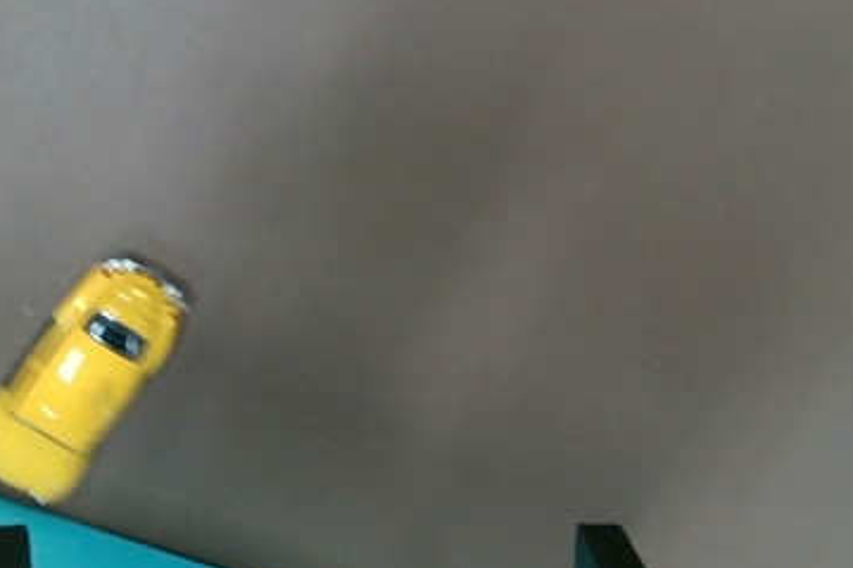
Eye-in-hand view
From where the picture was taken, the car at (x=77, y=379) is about 14 in away.
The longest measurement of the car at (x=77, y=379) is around 4 in.
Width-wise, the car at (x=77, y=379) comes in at 2 in.
